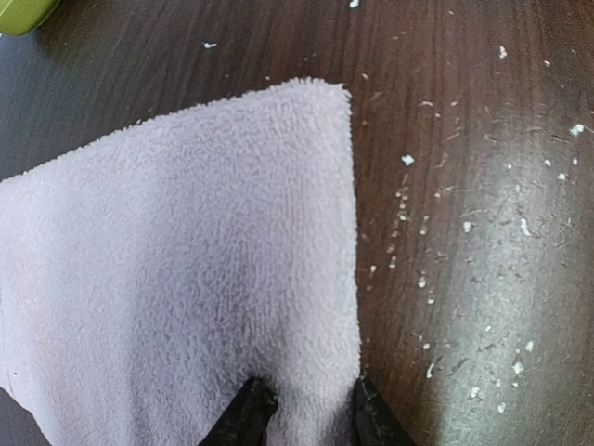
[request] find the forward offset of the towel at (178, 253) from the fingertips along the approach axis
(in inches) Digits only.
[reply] 0.9
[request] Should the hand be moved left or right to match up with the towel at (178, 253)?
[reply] left
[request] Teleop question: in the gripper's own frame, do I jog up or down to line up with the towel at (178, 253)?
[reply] up
